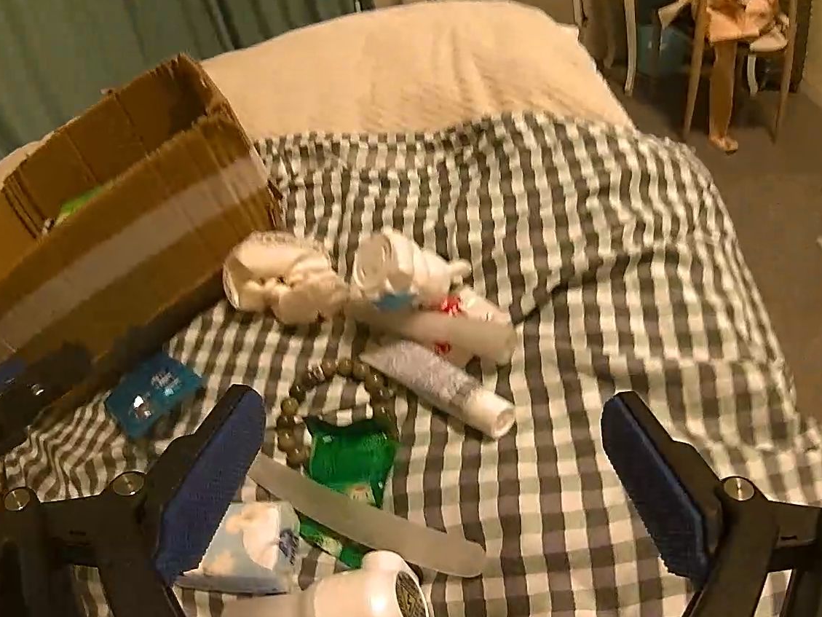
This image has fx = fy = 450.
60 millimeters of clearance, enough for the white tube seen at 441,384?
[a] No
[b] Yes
b
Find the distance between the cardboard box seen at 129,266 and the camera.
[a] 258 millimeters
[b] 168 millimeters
a
